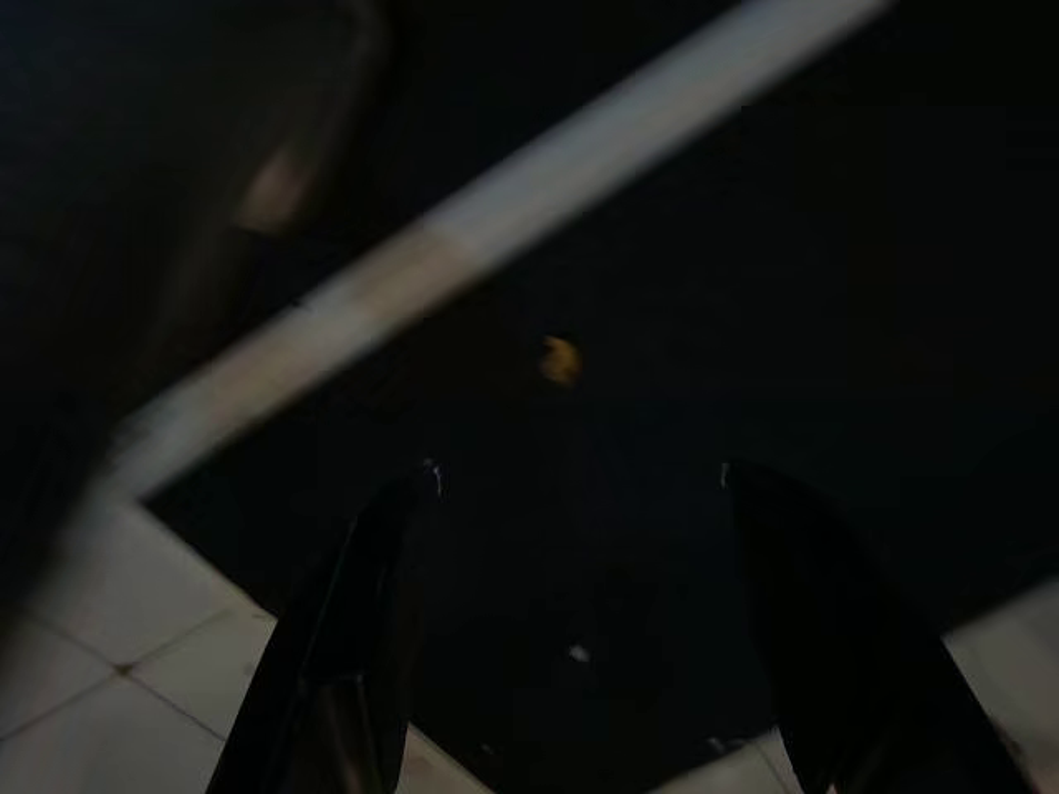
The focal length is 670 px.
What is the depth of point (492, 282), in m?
0.43
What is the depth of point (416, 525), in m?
0.09
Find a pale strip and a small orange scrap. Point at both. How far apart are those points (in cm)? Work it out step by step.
Pale strip: at (480, 250), depth ≈ 42.5 cm
Small orange scrap: at (561, 358), depth ≈ 45.2 cm
Difference across the image ≈ 8.5 cm
Depth difference = 45.2 - 42.5 = 2.7 cm
Distance = √(difference across the image² + depth difference²) = √(8.5² + 2.7²) = 8.9 cm
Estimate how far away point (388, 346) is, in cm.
43.8
